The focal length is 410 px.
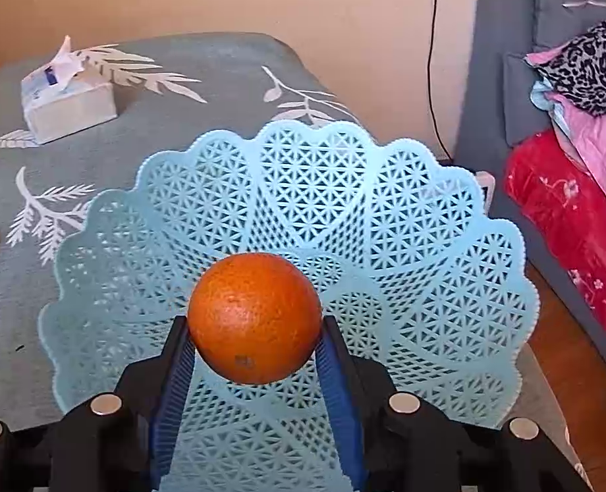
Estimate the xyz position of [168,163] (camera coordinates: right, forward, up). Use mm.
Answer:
(-79, 228, 49)

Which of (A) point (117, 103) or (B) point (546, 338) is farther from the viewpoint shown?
(B) point (546, 338)

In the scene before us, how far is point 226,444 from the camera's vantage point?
152 mm

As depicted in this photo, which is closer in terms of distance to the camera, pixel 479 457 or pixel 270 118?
pixel 479 457

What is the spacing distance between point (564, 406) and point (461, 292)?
1078 mm

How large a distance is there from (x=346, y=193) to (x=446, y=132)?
1.484m

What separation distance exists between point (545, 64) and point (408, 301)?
4.403 feet

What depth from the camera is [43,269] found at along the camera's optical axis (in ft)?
0.750

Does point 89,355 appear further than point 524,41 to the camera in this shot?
No

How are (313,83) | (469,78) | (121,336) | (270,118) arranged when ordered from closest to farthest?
(121,336)
(270,118)
(313,83)
(469,78)

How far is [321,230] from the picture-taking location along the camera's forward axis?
0.251 metres

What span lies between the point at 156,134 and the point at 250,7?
0.913 meters

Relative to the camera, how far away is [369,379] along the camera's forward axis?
0.091m

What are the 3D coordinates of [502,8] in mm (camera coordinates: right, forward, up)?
(750, 1151, 826)

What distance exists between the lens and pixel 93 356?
0.153 metres

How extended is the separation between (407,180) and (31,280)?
0.801 ft

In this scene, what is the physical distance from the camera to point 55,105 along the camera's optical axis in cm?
32.8

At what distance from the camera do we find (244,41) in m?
0.517

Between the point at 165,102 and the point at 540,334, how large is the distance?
1.212 metres

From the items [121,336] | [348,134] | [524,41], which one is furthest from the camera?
[524,41]

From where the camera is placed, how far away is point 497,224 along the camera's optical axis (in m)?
0.182

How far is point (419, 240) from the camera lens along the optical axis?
0.221m

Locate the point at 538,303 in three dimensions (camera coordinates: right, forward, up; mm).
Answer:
(94, 140, -23)
